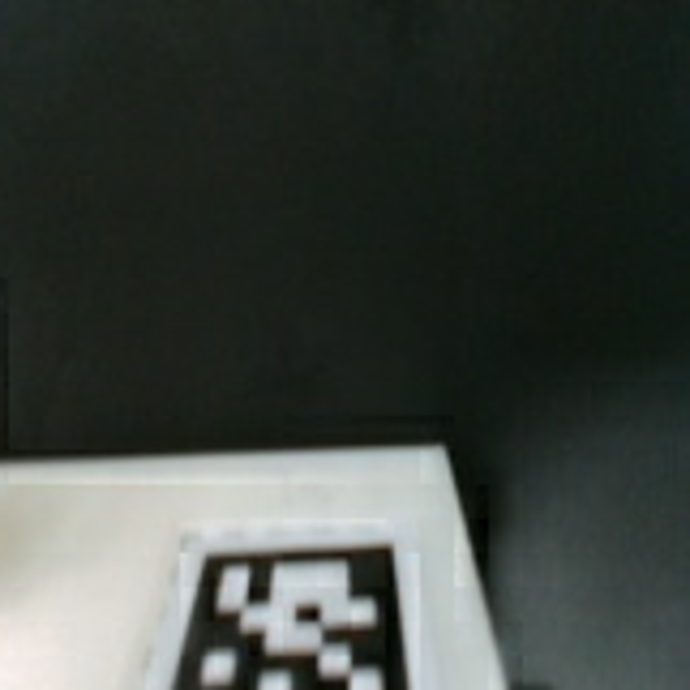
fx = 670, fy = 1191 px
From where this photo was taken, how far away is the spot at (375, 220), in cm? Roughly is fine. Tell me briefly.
Around 9 centimetres.
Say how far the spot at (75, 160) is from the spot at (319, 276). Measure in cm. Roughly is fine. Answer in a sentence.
They're about 3 centimetres apart.
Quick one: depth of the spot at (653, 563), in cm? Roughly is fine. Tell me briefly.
Roughly 9 centimetres from the viewpoint.
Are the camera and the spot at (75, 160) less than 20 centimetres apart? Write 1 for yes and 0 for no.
1
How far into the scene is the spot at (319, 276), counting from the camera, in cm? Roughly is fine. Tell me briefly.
9 centimetres, roughly.
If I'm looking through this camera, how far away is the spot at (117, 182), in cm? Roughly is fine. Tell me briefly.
About 8 centimetres.
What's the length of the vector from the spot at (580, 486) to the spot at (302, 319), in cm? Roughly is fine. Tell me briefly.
Around 4 centimetres, point to point.
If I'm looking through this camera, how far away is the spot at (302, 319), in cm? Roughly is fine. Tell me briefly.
9 centimetres from the camera.
